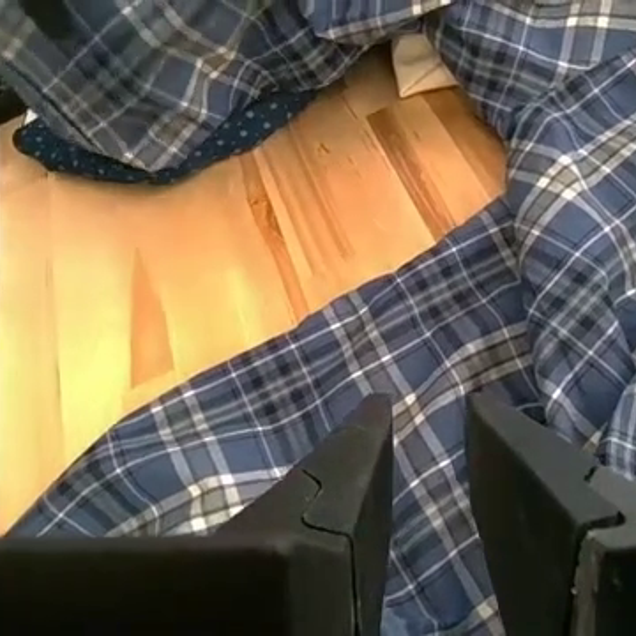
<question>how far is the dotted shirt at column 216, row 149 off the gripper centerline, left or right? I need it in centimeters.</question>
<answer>left by 13.5 cm</answer>
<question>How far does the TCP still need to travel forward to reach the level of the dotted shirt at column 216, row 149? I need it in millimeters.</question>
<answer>358 mm</answer>
